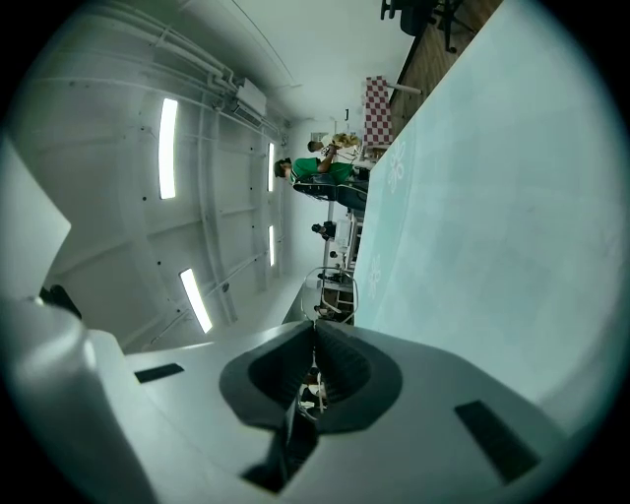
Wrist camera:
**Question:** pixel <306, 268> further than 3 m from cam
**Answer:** yes

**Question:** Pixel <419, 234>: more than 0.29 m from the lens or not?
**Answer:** no

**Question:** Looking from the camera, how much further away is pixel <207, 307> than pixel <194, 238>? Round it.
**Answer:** about 0.4 m

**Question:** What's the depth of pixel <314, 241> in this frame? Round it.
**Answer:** about 5.1 m

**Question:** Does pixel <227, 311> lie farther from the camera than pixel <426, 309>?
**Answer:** yes

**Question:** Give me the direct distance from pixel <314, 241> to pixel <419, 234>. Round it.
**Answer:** about 4.9 m

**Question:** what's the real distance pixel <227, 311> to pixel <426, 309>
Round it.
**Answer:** about 4.1 m

